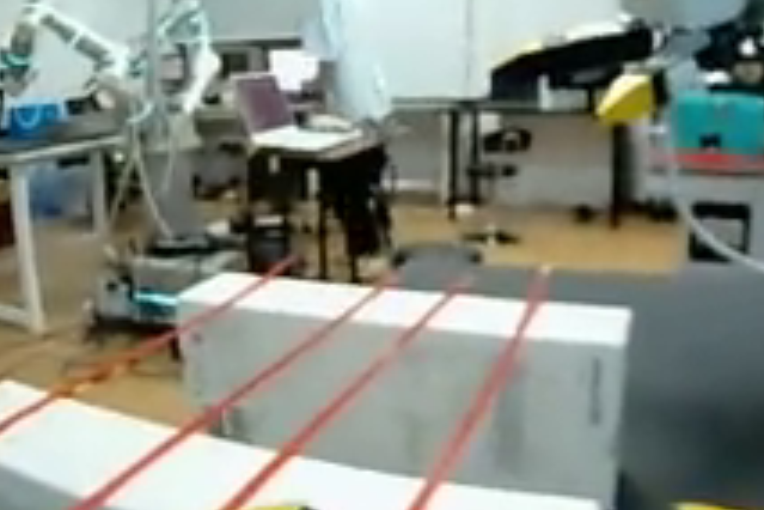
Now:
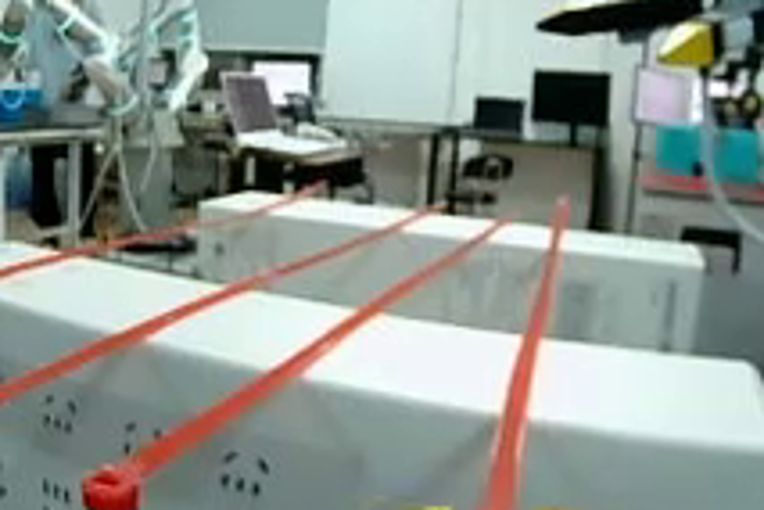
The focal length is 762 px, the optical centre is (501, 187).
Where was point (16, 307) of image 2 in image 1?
[11, 470]
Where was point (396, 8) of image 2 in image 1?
out of view
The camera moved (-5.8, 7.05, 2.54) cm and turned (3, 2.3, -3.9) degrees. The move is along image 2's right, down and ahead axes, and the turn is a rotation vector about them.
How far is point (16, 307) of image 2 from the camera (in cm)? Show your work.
In image 1: (11, 470)
Lens distortion: too large to triangulate
Estimated depth ~ 19.3 cm
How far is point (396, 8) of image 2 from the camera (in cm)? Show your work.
In image 1: out of view, so can't triangulate
Estimated depth ~ 536.1 cm
